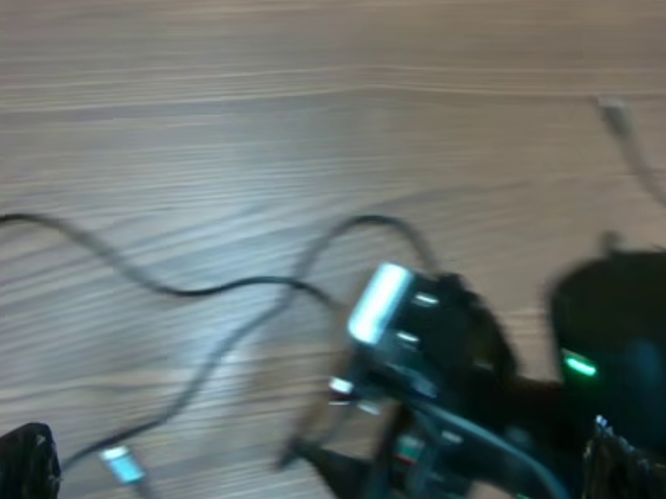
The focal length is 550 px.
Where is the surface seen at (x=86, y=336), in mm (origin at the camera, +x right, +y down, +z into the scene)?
(-185, 65, 408)

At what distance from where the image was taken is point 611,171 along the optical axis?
22.82 inches

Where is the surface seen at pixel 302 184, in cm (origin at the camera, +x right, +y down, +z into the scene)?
(-2.6, -5.6, 48.0)

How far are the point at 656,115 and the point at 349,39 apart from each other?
362 millimetres

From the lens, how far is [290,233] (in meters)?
0.468

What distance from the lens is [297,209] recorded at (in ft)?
1.554

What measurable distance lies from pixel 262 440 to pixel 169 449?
0.071m

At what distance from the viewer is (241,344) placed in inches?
17.27

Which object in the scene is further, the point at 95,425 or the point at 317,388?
the point at 317,388

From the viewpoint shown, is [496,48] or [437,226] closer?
[437,226]

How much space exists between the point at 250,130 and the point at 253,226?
8.5 cm

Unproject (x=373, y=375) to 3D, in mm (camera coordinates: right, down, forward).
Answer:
(18, 56, 243)

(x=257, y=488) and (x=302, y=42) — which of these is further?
(x=302, y=42)

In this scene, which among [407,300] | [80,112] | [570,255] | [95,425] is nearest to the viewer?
[407,300]

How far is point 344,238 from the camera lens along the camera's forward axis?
18.93 inches

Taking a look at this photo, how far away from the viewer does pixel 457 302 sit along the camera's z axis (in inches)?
12.05

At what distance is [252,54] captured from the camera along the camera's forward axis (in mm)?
490

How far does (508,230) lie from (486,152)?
79 millimetres

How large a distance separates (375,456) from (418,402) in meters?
0.036

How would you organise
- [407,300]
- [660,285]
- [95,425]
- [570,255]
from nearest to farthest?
[660,285] → [407,300] → [95,425] → [570,255]

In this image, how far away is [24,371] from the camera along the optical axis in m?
0.392

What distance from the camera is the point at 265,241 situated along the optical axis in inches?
18.13

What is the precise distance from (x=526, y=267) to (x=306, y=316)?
8.82 inches
